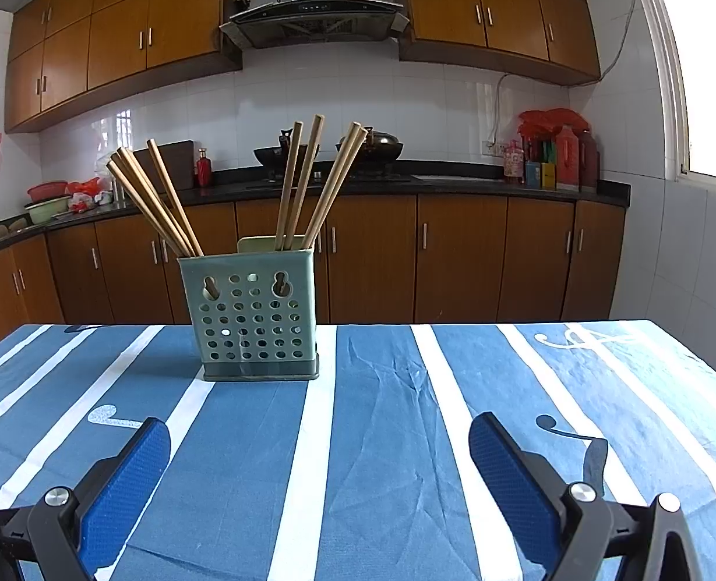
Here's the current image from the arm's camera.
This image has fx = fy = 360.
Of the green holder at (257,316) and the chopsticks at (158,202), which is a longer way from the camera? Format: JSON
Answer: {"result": "green holder"}
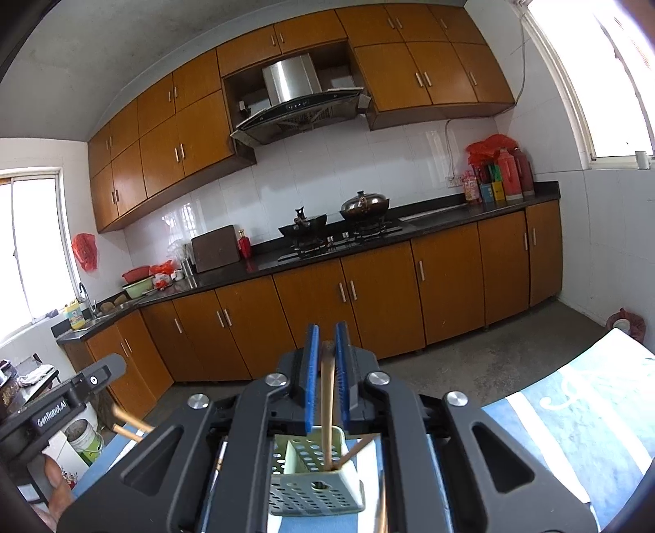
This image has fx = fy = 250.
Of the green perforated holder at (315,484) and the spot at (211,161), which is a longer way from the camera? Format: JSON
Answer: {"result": "spot at (211,161)"}
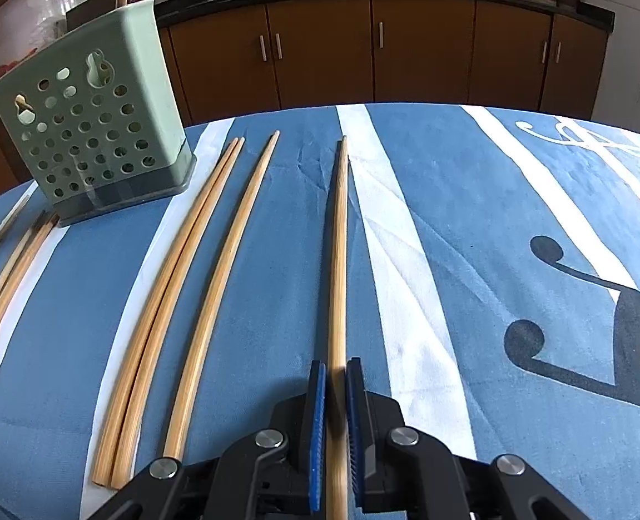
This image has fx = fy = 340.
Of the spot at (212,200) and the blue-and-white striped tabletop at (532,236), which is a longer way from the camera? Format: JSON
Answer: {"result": "spot at (212,200)"}
